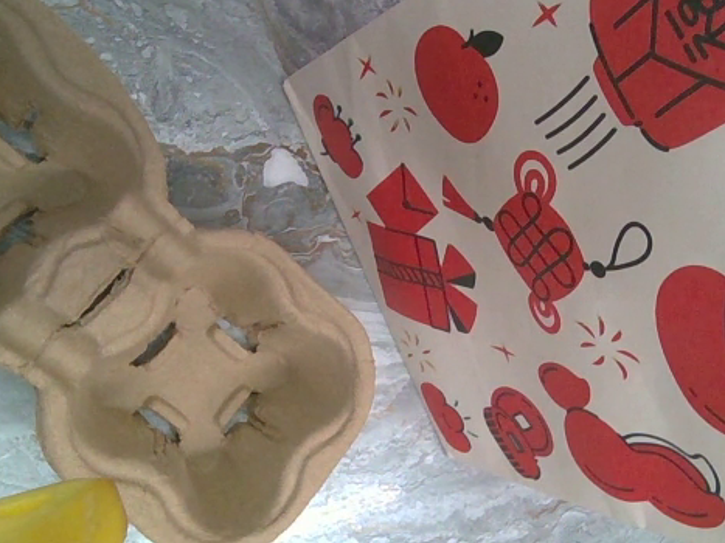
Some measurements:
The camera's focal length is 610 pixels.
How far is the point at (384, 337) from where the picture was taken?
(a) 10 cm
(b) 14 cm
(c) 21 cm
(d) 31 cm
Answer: d
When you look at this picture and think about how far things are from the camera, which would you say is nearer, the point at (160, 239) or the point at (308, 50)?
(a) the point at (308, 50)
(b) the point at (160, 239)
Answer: b
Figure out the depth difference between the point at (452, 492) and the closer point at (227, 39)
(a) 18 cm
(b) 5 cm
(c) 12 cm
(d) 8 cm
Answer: b
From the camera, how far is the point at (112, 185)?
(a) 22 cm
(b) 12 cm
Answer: a
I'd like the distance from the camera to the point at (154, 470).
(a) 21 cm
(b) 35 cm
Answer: a
